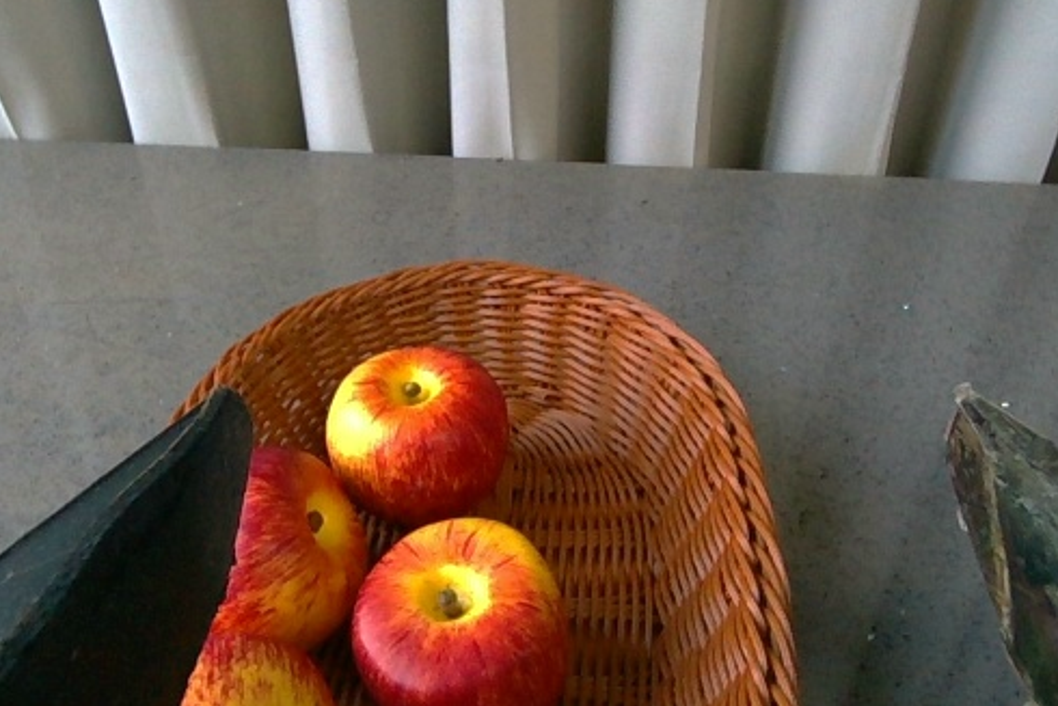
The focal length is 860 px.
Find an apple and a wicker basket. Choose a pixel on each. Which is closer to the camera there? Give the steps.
Apple: pixel (458, 620), depth ≈ 26.2 cm
Wicker basket: pixel (631, 480), depth ≈ 38.7 cm
Comparison: 26.2 < 38.7
Answer: apple
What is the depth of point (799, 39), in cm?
63.3
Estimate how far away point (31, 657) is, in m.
0.062
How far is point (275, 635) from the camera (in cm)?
27.2
